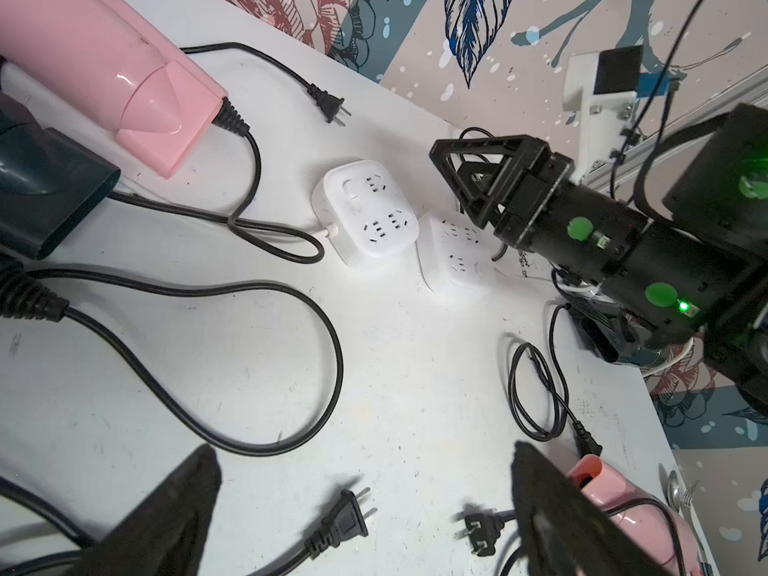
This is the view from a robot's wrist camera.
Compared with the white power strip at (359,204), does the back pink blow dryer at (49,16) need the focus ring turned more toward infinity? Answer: no
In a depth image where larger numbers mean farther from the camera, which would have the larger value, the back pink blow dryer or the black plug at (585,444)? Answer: the black plug
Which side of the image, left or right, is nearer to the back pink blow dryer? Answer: left
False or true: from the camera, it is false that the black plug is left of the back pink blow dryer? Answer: true
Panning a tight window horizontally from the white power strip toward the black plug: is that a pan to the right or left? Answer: right
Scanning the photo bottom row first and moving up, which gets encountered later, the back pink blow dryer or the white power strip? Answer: the back pink blow dryer
